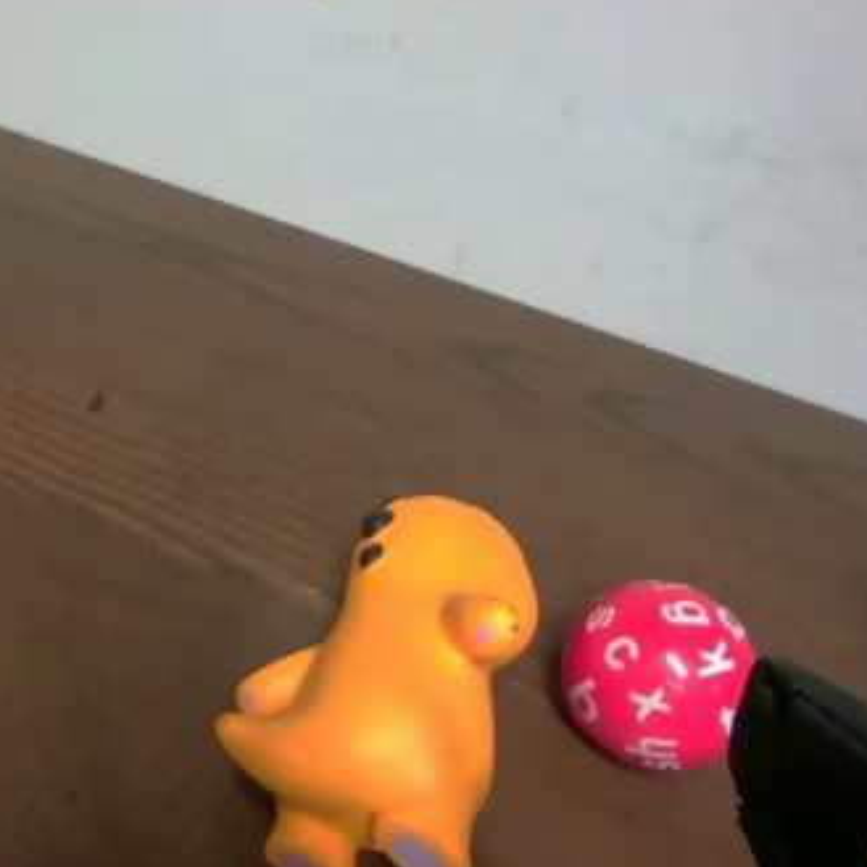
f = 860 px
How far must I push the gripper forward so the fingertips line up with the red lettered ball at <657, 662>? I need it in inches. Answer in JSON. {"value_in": 5.7}
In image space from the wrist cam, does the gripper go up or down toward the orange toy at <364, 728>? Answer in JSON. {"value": "down"}
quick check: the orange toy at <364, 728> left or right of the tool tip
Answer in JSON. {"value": "right"}
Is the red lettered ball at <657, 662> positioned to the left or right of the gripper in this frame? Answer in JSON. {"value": "right"}
